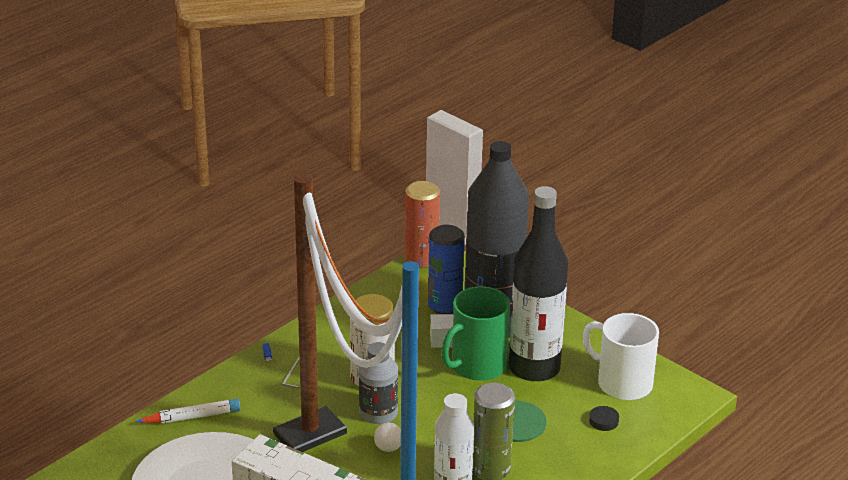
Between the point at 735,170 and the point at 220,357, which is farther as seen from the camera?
the point at 735,170

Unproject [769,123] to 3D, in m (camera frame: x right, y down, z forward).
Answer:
(0.906, -0.305, 4.641)

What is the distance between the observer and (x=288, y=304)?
12.963ft

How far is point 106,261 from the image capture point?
13.379 ft

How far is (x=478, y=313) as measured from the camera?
258.7cm

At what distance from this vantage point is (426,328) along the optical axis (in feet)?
8.723

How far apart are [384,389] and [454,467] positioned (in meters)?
0.167

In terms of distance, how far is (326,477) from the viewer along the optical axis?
6.790 feet

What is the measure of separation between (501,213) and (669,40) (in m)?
2.627

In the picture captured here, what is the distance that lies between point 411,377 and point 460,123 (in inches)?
76.77

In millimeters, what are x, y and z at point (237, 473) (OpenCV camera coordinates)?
(-221, 277, 2097)

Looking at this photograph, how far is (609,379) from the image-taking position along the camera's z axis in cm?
252.1

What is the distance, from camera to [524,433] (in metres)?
2.457

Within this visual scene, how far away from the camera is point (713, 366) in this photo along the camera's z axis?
379.0cm

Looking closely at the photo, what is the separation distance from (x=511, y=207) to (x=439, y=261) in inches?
6.98

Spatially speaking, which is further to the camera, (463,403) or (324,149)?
(324,149)

